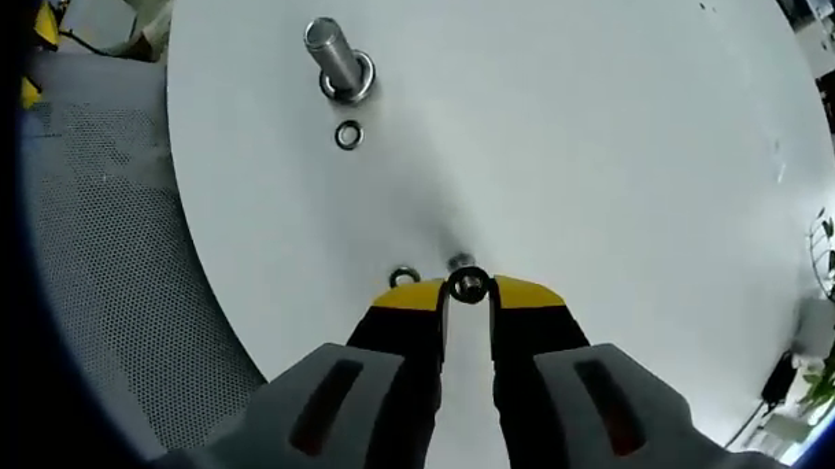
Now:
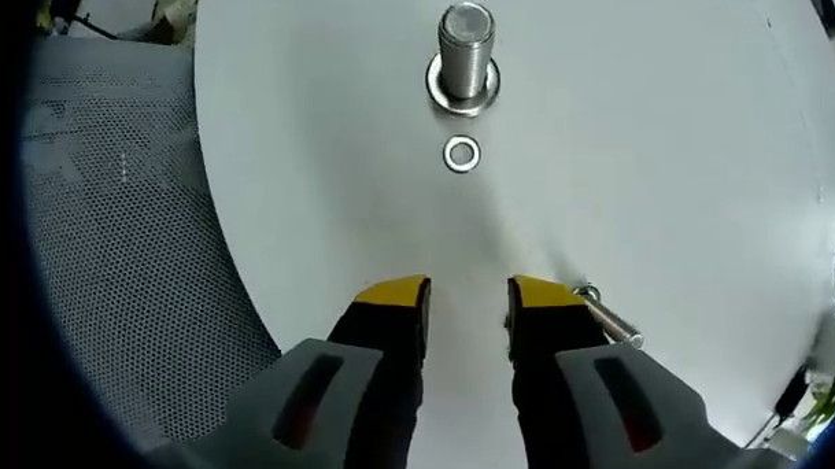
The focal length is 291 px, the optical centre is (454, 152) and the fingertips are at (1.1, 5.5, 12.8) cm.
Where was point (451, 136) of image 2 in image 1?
[342, 122]
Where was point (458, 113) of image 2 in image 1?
[345, 102]
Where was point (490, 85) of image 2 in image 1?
[365, 76]
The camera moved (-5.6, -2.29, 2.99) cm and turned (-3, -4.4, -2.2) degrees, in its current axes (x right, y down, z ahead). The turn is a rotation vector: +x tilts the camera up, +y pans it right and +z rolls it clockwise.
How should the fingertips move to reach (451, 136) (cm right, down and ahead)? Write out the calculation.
Match in image 1: (342, 122)
Lens distortion: too large to triangulate
Depth by eye ~ 15.3 cm
Right of the camera = (x - centre x) * depth / focal length = (451 - 454) * 15.3 / 291 = -0.2 cm
Down from the camera = (y - centre y) * depth / focal length = (136 - 152) * 15.3 / 291 = -0.8 cm
From the fingertips = (right, down, depth) - fingertips = (-0.2, -0.8, 15.3) - (1.1, 5.5, 12.8) = (-1.3, -6.3, 2.5) cm
Is that point where the fingertips would close? no
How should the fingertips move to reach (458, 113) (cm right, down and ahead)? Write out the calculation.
Match in image 1: (345, 102)
Lens distortion: too large to triangulate
Depth by eye ~ 14.2 cm
Right of the camera = (x - centre x) * depth / focal length = (458 - 454) * 14.2 / 291 = 0.2 cm
Down from the camera = (y - centre y) * depth / focal length = (113 - 152) * 14.2 / 291 = -1.9 cm
From the fingertips = (right, down, depth) - fingertips = (0.2, -1.9, 14.2) - (1.1, 5.5, 12.8) = (-0.9, -7.4, 1.4) cm
Is that point where the fingertips would close? no
